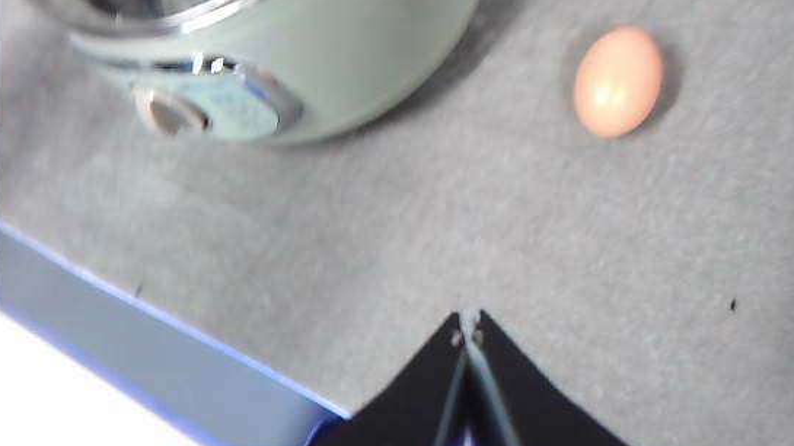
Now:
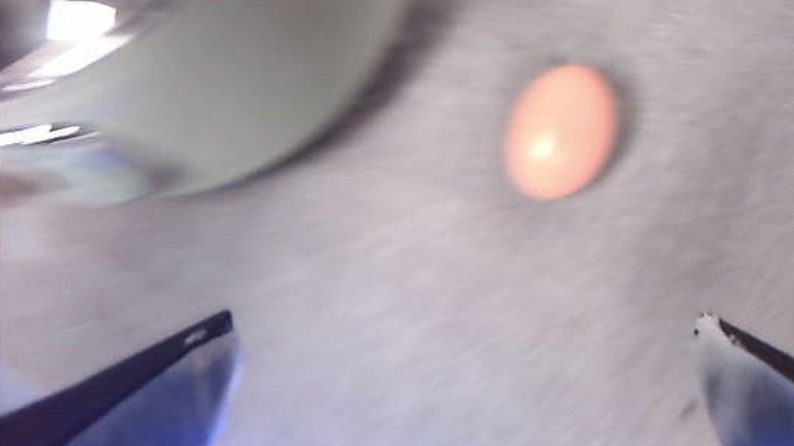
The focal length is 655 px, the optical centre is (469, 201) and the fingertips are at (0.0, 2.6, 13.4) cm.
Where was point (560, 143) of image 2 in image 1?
[619, 92]
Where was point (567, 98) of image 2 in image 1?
[624, 54]
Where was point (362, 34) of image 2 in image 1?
[450, 7]
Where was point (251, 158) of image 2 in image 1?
[358, 106]
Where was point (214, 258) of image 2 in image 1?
[323, 198]
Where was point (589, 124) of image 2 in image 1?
[643, 77]
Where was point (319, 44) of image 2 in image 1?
[419, 10]
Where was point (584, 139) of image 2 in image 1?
[639, 89]
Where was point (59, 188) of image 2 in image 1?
[194, 124]
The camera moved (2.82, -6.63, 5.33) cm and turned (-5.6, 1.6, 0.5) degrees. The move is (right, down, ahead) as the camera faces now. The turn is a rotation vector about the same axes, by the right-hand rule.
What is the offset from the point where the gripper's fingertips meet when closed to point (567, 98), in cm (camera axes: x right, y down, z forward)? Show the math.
Match in image 1: (624, 54)
Lens distortion: small
Without the rotation = (624, 54) rotated by (5.6, -1.6, -0.5) degrees = (607, -15)
Disparity in y = -15 - 98 = -113 px
Pixels from centre = -15 - 201 = -216 px
Depth = (focal length * move down - pixels from centre * move ahead) / disparity = (655 * (-6.63) - (-216) * 5.33) / (-113) = (-4342.65 - (-1151.28)) / (-113) = -3191.37 / (-113) = 28.2 cm
Right of the camera = (x - centre x) * depth / focal length = (567 - 469) * 28.2 / 655 = 4.2 cm
Down from the camera = (y - centre y) * depth / focal length = (98 - 201) * 28.2 / 655 = -4.4 cm
From the fingertips = (right, down, depth) - fingertips = (4.2, -4.4, 28.2) - (0.0, 2.6, 13.4) = (4.2, -7.0, 14.8) cm
Between the fingers? no
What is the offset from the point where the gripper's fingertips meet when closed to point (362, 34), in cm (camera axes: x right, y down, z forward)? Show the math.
Match in image 1: (450, 7)
Lens distortion: small
Without the rotation = (450, 7) rotated by (5.6, -1.6, -0.5) degrees = (429, -65)
Disparity in y = -65 - 34 = -99 px
Pixels from centre = -65 - 201 = -266 px
Depth = (focal length * move down - pixels from centre * move ahead) / disparity = (655 * (-6.63) - (-266) * 5.33) / (-99) = (-4342.65 - (-1417.78)) / (-99) = -2924.87 / (-99) = 29.5 cm
Right of the camera = (x - centre x) * depth / focal length = (362 - 469) * 29.5 / 655 = -4.8 cm
Down from the camera = (y - centre y) * depth / focal length = (34 - 201) * 29.5 / 655 = -7.5 cm
From the fingertips = (right, down, depth) - fingertips = (-4.8, -7.5, 29.5) - (0.0, 2.6, 13.4) = (-4.8, -10.1, 16.1) cm
Between the fingers? no
